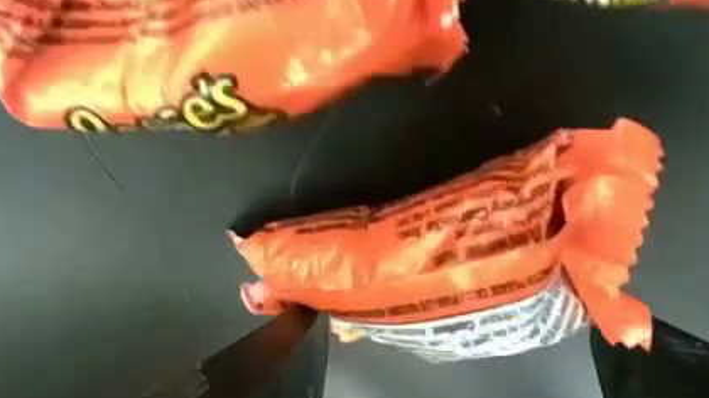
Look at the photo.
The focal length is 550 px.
**Question:** Given point (628, 53) and point (573, 346), return the one closer to the camera. Tell me briefly.
**Answer:** Pretty sure it's point (628, 53).

**Question:** Depth-wise, how much farther is point (237, 301) than point (465, 215)? Report lengths in cm. Tell me briefly.
**Answer:** About 3.5 cm further away.

**Question:** Tell me the distance between the orange-red candy at pixel (448, 253) and point (358, 120). Report lengths in cm. Tell me briefly.
**Answer:** Looks like 2.9 cm.

**Question:** Judging from the image, how far is point (573, 346) from point (53, 108)? Report lengths in cm. Tell me briefly.
**Answer:** ~10.8 cm

**Question:** How far is point (237, 301) located from point (465, 215)? Report lengths in cm. Tell me briefly.
**Answer:** About 5.9 cm.

